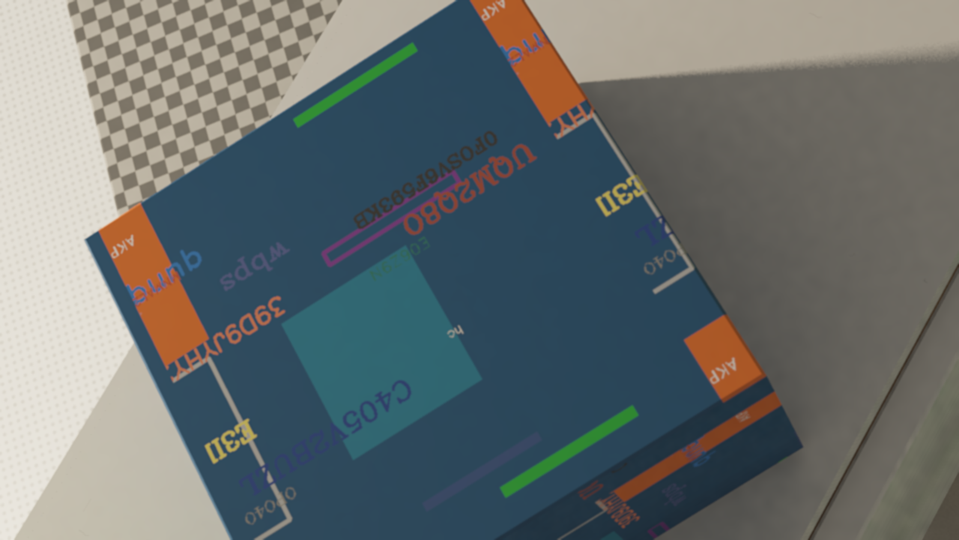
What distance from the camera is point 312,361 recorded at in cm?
49.9

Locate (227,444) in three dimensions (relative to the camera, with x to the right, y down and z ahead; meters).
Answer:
(-0.064, 0.045, 0.498)

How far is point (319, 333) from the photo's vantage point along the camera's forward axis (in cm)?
50.1

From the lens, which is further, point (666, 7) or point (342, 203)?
point (666, 7)

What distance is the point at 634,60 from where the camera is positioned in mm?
587

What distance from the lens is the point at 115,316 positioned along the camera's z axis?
194.2 cm

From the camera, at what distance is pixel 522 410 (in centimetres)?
48.0

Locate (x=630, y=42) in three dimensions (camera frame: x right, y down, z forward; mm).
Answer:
(46, -69, 590)

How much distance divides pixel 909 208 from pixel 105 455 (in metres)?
0.251

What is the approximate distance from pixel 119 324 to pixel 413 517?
59.02 inches

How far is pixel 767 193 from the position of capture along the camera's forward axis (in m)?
0.563

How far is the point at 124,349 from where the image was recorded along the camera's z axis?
1928mm

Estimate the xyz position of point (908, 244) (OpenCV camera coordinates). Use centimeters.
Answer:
(12.0, -0.7, 54.7)

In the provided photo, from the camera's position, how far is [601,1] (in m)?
0.597

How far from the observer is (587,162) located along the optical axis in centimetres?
49.5

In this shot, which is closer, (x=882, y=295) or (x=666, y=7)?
(x=882, y=295)

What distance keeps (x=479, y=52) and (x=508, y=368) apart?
0.285ft

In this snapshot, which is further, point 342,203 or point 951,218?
point 951,218

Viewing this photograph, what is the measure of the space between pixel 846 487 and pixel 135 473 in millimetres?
212

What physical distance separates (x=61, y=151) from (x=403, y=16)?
1.464m

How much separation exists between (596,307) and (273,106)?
29.46 inches

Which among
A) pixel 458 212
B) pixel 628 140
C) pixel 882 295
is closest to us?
pixel 458 212

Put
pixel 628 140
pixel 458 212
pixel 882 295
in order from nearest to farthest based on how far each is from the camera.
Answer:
pixel 458 212 < pixel 882 295 < pixel 628 140
